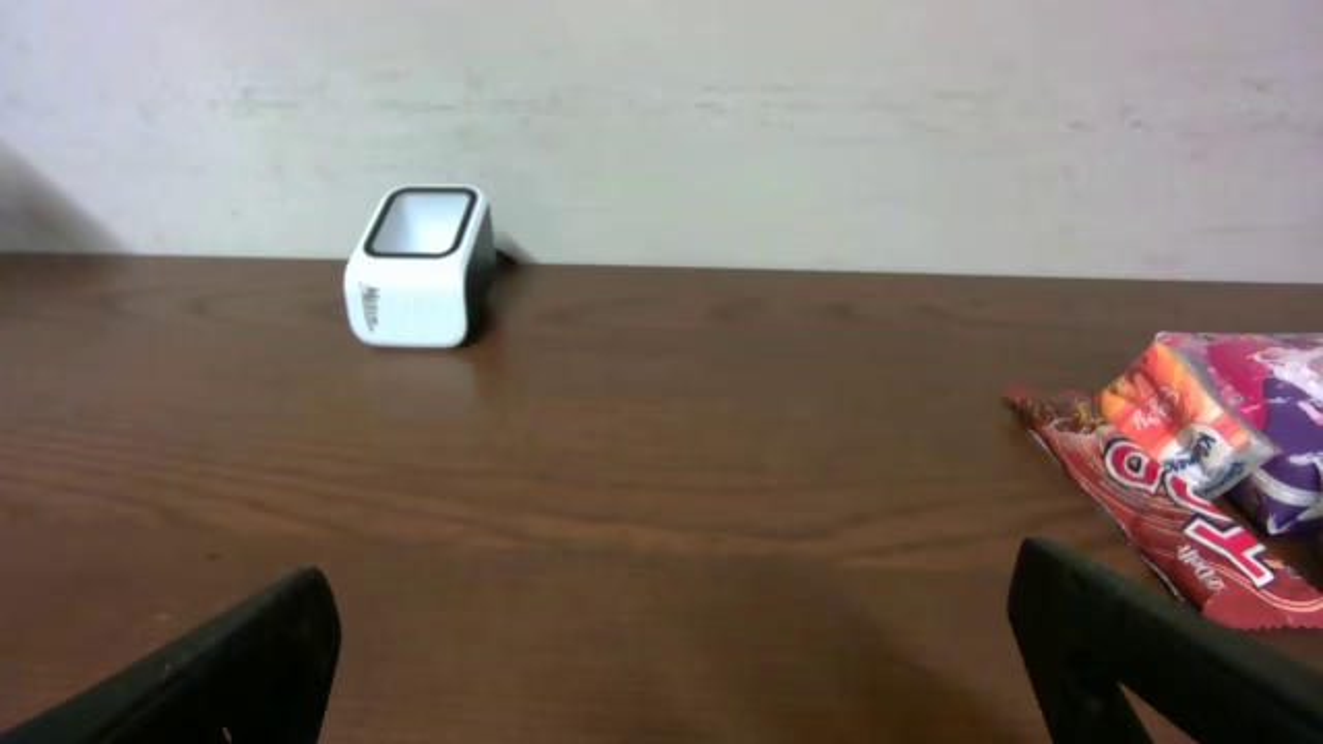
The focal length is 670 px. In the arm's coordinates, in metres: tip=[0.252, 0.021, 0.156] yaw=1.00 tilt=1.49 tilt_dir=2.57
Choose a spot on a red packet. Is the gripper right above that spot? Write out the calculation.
Red packet: pixel (1210, 559)
Spot straight below the gripper: below the image
Offset right in the image ≈ 0.238 m
Offset up in the image ≈ 0.146 m
Image right, in the arm's axes = (cos(yaw), sin(yaw)) = (cos(1.00), sin(1.00)) = (0.540, 0.841)
Image up, in the arm's axes = (-sin(yaw), cos(yaw)) = (-0.841, 0.540)
Move = offset right * image right + offset up * image up = 0.238 * (0.540, 0.841) + 0.146 * (-0.841, 0.540) = (0.006, 0.279) m
Target = tip + move = (0.252, 0.021) + (0.006, 0.279) = (0.258, 0.300) m
Distance to move = sqrt(0.006^2 + 0.279^2) = 0.279 m
Lined up (within 0.02 m)? 0.279 >= 0.02, so no
